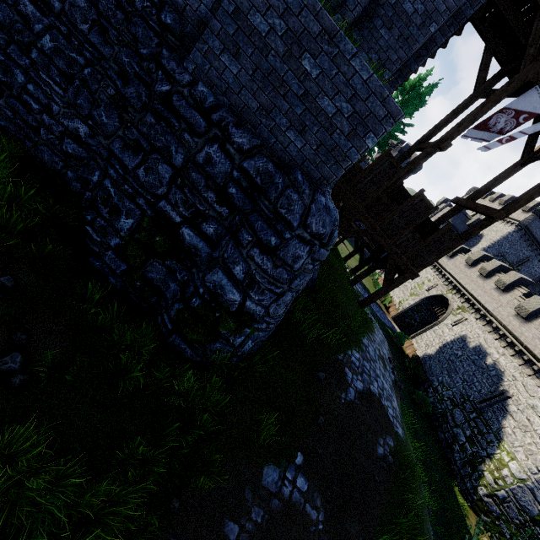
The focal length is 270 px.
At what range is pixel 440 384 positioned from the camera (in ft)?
75.0

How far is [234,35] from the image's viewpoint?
15.4ft

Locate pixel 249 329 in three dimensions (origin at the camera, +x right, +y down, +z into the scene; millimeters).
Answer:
(-451, 1298, 5891)

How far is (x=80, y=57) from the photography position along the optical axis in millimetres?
5031

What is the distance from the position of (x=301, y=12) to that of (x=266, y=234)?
3.67 m

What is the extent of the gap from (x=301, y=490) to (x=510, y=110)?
1579cm

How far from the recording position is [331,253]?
55.5 feet

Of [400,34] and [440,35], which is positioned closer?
[400,34]

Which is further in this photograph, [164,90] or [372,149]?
[372,149]

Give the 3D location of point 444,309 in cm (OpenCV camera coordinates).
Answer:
(1917, 432, 2970)

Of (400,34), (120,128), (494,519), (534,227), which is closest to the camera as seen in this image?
(120,128)

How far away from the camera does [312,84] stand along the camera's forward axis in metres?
4.75

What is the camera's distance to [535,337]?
19.6 metres

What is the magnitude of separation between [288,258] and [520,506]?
841 inches

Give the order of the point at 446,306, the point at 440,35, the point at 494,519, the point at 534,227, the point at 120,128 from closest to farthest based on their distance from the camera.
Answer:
the point at 120,128, the point at 440,35, the point at 494,519, the point at 446,306, the point at 534,227

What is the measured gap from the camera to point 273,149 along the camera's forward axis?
5281 mm

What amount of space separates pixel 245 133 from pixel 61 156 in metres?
3.80

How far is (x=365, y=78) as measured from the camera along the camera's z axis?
15.0 ft

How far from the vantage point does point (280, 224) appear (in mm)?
5215

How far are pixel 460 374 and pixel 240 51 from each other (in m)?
26.9

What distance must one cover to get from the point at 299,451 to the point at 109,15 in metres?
9.50

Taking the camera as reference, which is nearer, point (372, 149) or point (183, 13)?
point (183, 13)

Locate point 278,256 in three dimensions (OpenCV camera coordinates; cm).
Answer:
(16, -26, 536)
